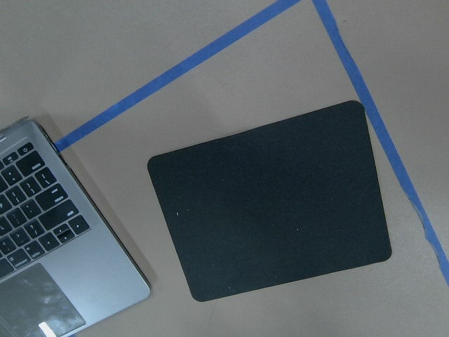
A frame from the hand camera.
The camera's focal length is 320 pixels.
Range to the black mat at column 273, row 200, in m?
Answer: About 0.314 m from the camera.
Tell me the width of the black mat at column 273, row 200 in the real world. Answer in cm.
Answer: roughly 20.8 cm
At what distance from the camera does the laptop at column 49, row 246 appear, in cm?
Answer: I'd estimate 33.3 cm.
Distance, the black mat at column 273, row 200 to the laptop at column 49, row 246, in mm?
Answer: Approximately 234 mm.
